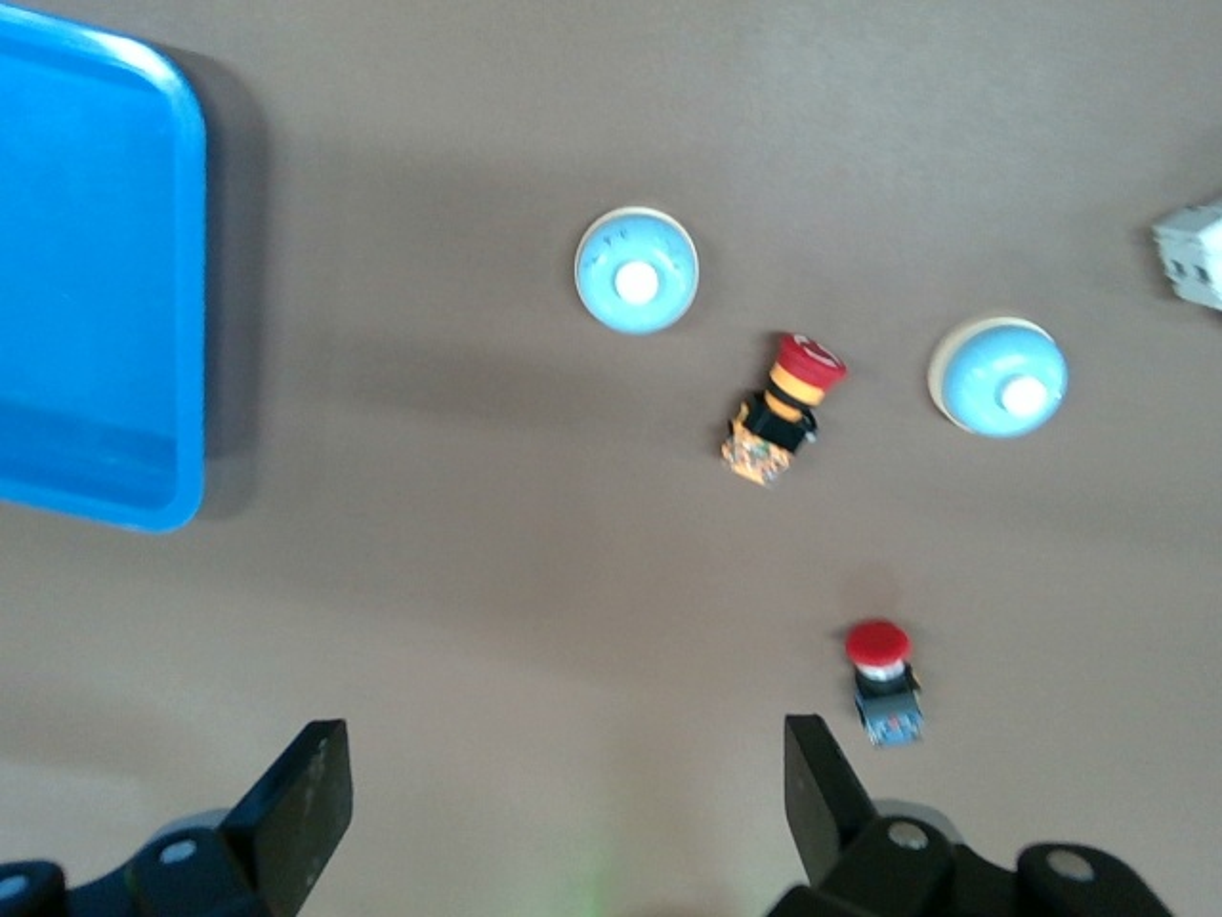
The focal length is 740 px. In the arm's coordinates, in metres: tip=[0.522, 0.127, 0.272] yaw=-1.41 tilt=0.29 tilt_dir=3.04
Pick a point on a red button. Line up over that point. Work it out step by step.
Red button: pixel (875, 644)
Where the gripper would land: (629, 379)
Gap right in the image: about 0.153 m
Gap up in the image: about -0.163 m
Image right, in the arm's axes = (cos(yaw), sin(yaw)) = (cos(-1.41), sin(-1.41)) = (0.160, -0.987)
Image up, in the arm's axes = (-sin(yaw), cos(yaw)) = (0.987, 0.160)
Move = gap right * image right + gap up * image up = 0.153 * (0.160, -0.987) + (-0.163) * (0.987, 0.160) = (-0.136, -0.177) m
Target = tip + move = (0.522, 0.127) + (-0.136, -0.177) = (0.386, -0.050) m
Distance to move = sqrt((-0.136)^2 + (-0.177)^2) = 0.223 m
Lined up before the move (within 0.02 m)? 0.223 >= 0.02, so no
